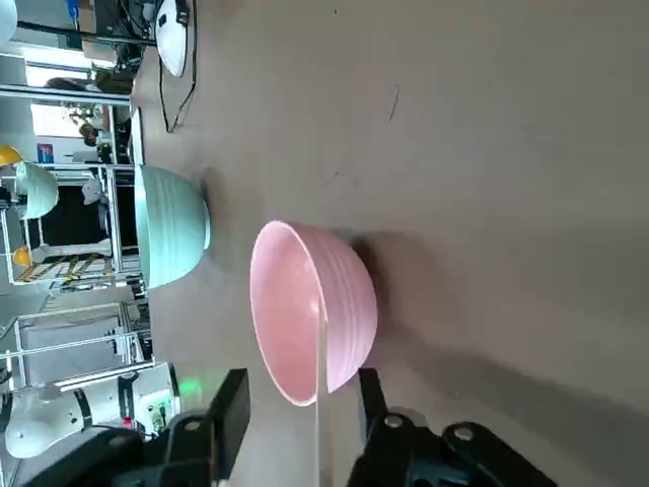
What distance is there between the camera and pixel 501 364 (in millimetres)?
181

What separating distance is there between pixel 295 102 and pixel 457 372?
25.2 centimetres

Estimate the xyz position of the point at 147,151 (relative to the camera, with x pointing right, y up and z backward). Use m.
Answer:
(-0.592, 0.311, -1.297)

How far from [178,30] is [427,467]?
0.75m

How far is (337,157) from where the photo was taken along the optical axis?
0.29m

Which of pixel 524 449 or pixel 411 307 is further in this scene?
pixel 411 307

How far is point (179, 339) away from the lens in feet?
3.35

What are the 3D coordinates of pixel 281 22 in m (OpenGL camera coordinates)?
(-0.040, 0.201, -0.353)

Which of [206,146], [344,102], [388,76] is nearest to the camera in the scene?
[388,76]

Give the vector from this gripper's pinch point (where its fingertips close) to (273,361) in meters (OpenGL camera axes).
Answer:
(-0.030, -0.031, -0.133)

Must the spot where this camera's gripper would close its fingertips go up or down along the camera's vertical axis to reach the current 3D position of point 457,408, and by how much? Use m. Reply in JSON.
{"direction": "down", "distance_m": 0.032}

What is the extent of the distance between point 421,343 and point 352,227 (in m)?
0.09

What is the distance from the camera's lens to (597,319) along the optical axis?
14.4cm

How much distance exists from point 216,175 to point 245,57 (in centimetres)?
19.5

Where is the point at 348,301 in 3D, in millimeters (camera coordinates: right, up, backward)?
(12, -31, -219)

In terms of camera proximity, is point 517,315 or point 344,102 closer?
point 517,315

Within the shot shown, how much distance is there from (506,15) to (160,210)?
49.6cm

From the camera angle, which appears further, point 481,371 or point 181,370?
point 181,370

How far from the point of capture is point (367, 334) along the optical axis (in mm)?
231

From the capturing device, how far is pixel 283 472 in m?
0.44

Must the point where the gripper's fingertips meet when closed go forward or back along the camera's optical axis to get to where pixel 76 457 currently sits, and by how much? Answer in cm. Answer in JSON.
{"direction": "back", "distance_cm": 6.1}

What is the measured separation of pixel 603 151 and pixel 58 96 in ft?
6.09

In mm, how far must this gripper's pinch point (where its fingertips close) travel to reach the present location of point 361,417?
35

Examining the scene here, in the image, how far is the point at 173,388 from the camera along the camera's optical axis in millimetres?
1135

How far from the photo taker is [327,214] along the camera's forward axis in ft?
1.02

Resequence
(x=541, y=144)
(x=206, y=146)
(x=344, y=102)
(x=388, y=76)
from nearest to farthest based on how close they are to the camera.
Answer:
(x=541, y=144)
(x=388, y=76)
(x=344, y=102)
(x=206, y=146)

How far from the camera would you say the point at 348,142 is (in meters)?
0.28
